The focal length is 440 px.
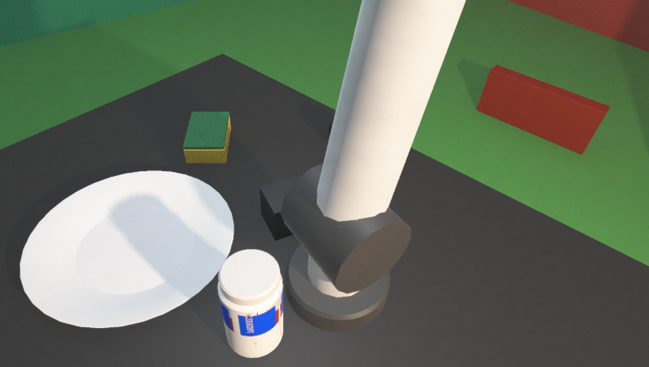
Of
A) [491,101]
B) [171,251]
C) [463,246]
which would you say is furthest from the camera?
[491,101]

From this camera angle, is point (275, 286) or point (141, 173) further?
point (141, 173)

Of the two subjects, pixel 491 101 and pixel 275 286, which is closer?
pixel 275 286

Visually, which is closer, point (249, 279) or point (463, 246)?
point (249, 279)

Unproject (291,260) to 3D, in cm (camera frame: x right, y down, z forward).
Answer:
(-4.0, 9.5, 54.6)

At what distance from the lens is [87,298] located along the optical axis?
0.521m

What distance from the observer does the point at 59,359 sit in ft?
1.560

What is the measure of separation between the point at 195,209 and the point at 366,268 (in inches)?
11.57

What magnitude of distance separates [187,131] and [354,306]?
1.332 feet

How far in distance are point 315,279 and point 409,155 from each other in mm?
340

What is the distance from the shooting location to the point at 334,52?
8.512 ft

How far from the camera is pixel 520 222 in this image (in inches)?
26.16

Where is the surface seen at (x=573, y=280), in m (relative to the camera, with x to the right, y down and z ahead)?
(0.333, 0.130, 0.592)

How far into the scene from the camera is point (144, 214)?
0.627 meters

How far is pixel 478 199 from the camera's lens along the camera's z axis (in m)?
0.695

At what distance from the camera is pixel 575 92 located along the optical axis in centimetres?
241.6

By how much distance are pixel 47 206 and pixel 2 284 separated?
133 millimetres

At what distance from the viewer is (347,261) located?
420mm

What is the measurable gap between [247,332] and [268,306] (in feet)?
0.141

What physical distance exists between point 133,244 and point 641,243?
1.769 metres

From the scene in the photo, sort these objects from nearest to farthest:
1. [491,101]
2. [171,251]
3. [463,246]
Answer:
[171,251], [463,246], [491,101]

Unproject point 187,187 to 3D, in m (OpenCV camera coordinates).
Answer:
(-0.203, 0.006, 0.652)

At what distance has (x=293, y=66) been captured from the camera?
2.441 meters
